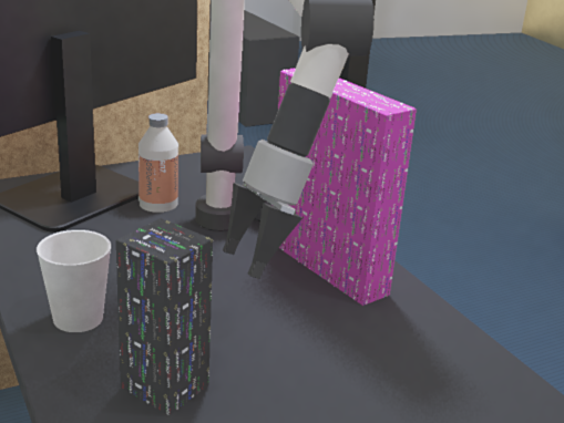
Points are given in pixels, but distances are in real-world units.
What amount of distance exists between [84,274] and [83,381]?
12.6 cm

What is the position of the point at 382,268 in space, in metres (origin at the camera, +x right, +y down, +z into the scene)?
(0.135, 0.077, 1.071)

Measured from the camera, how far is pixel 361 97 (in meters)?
1.012

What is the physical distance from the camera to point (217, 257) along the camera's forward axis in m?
1.169

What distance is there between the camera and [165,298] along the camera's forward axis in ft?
2.587

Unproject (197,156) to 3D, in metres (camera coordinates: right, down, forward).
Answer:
(-0.162, -0.106, 1.515)

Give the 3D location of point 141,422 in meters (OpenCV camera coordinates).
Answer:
(-0.150, 0.225, 0.839)

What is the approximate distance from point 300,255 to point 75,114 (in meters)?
0.419

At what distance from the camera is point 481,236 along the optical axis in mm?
2724

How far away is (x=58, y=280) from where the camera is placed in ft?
3.059

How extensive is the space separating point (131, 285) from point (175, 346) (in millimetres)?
79

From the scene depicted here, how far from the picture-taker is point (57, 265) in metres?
0.919

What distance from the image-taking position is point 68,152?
1.241 meters

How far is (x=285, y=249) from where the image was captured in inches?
46.98

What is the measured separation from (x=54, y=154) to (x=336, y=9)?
1.033m

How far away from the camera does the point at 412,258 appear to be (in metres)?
2.552
